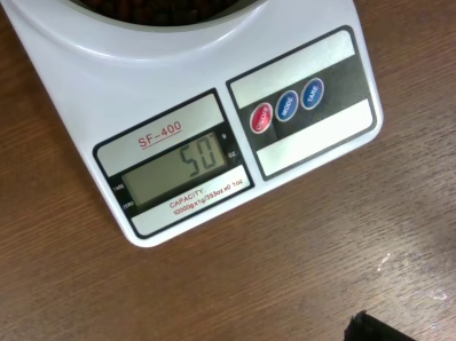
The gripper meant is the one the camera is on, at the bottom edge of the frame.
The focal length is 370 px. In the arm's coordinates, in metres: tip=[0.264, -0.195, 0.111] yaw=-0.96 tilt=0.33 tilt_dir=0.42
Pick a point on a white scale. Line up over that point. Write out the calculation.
White scale: pixel (213, 106)
Going straight down, the gripper lands at: (162, 238)
Gap right in the image ≈ 0.024 m
Gap up in the image ≈ 0.067 m
Image right, in the arm's axes = (cos(yaw), sin(yaw)) = (cos(-0.96), sin(-0.96)) = (0.574, -0.819)
Image up, in the arm's axes = (-sin(yaw), cos(yaw)) = (0.819, 0.574)
Move = gap right · image right + gap up · image up = 0.024 · (0.574, -0.819) + 0.067 · (0.819, 0.574) = (0.069, 0.019) m
New position = tip + move = (0.264, -0.195) + (0.069, 0.019) = (0.333, -0.176) m
Distance to move = √(0.069² + 0.019²) = 0.072 m
Lined up before moving (within 0.02 m)? 0.072 ≥ 0.02, so no
